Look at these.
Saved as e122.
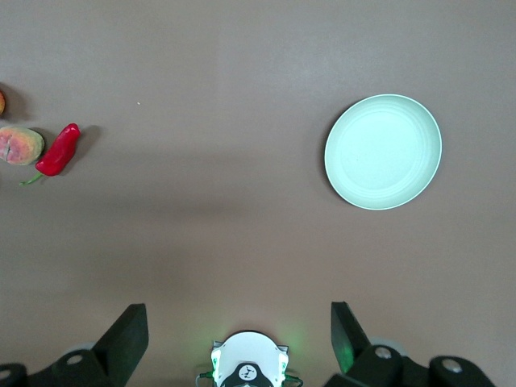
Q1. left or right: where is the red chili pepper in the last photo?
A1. left

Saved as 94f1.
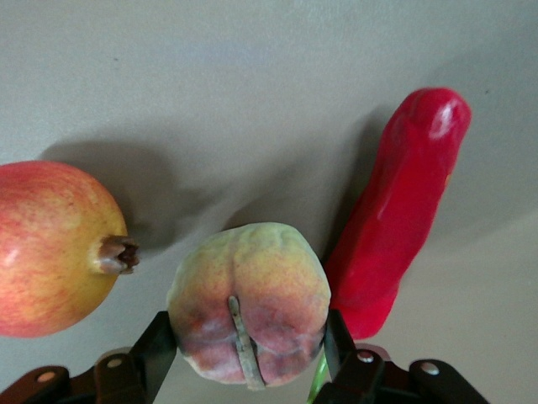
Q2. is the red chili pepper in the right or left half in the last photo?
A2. right

